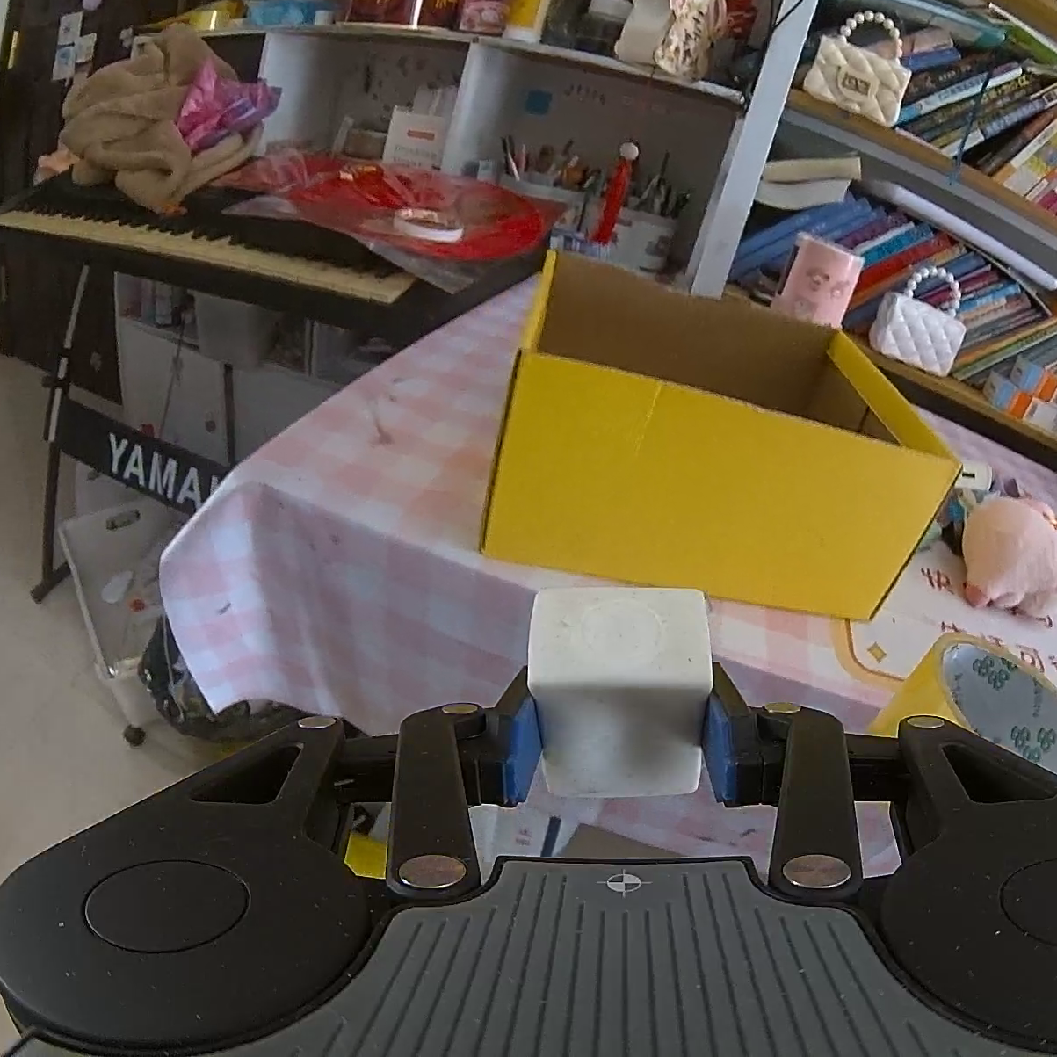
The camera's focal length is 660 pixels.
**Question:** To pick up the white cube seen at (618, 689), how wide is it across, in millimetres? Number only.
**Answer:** 34

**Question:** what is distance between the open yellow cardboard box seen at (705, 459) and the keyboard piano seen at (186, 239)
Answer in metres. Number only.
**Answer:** 0.710

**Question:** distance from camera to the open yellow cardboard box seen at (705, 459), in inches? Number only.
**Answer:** 12.7

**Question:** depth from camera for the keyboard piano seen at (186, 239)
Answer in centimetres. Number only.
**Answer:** 60.8

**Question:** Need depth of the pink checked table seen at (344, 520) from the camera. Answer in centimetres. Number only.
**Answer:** 33.5

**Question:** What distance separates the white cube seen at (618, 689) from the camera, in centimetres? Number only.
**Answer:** 12.1

